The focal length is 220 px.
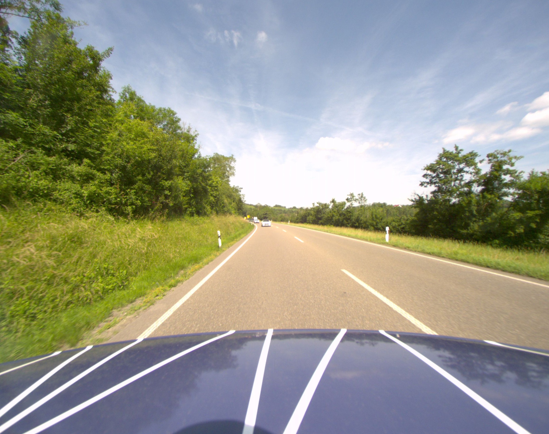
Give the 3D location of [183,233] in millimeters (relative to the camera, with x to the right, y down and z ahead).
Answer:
(-5503, 1025, 12884)

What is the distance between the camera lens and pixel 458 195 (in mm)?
26164

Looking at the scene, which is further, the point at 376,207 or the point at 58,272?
the point at 376,207

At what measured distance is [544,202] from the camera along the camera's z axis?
66.0ft

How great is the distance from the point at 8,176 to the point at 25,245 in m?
3.40

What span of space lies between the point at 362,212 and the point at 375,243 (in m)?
39.5

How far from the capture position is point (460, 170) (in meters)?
26.6

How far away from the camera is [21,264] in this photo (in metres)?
4.12

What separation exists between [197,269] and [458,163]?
32.4 meters

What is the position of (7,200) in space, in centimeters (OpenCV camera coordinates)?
(-741, -46, 587)

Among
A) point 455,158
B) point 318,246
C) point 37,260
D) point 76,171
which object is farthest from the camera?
point 455,158

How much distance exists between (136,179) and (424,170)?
107 feet

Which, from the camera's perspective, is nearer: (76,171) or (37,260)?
(37,260)

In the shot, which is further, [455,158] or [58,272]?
[455,158]

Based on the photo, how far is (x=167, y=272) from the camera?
673 cm

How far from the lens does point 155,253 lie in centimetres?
830

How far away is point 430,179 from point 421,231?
7887 mm

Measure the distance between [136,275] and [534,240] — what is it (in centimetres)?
3032

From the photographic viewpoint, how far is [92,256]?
595 centimetres

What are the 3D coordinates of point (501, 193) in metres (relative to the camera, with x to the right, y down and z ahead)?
(24.44, -2.53, 23.85)

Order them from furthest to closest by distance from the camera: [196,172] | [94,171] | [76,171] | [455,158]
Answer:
[455,158]
[196,172]
[94,171]
[76,171]

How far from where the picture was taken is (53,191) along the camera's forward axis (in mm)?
7384

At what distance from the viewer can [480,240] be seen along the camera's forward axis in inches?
921
